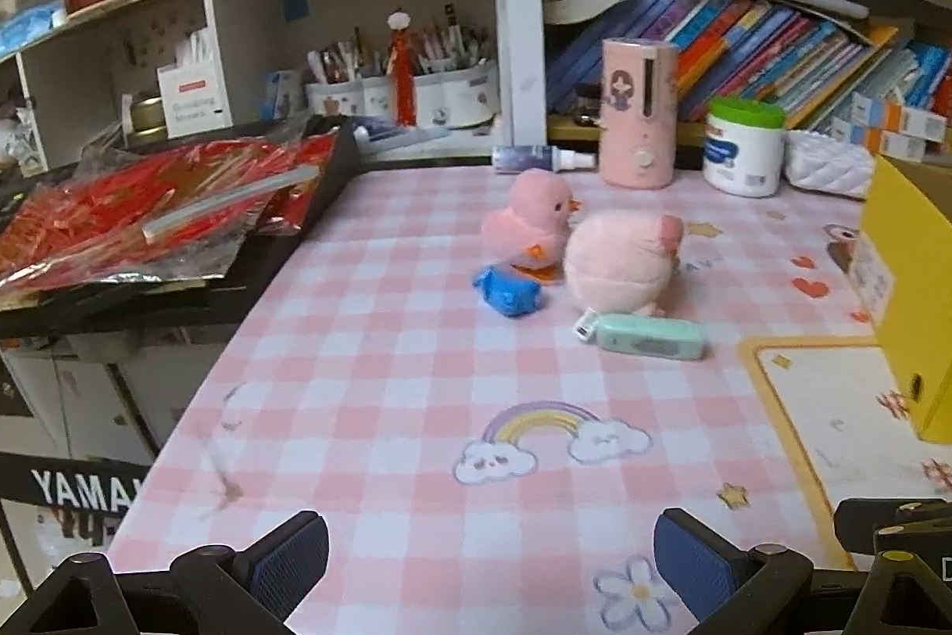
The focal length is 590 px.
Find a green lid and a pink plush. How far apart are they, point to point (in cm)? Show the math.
Green lid: at (740, 110), depth: about 57.4 cm
Pink plush: at (623, 255), depth: about 35.8 cm
Offset across the image: about 30.1 cm
Depth offset = 57.4 - 35.8 = 21.6 cm
Total distance = sqrt(offset across the image^2 + depth offset^2) = sqrt(30.1^2 + 21.6^2) = 37.0 cm
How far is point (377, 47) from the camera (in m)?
0.844
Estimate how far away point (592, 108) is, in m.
0.680
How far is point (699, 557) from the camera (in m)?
0.118
